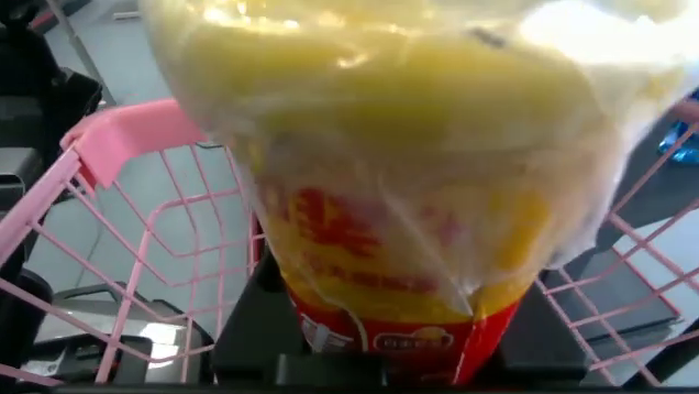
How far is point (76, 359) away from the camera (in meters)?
0.64

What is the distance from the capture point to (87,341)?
65.8cm

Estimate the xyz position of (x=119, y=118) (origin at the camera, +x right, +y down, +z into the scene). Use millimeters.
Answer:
(-130, -44, 200)

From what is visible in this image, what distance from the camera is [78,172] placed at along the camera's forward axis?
0.19m

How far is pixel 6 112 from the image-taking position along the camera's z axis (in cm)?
45.1

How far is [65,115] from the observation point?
49.8 centimetres

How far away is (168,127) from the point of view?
21.3cm

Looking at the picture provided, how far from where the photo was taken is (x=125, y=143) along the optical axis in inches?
8.19

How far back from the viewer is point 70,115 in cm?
50.3

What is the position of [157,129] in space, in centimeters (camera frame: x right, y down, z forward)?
(-11.4, -4.0, 21.1)

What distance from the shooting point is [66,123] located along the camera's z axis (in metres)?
0.49
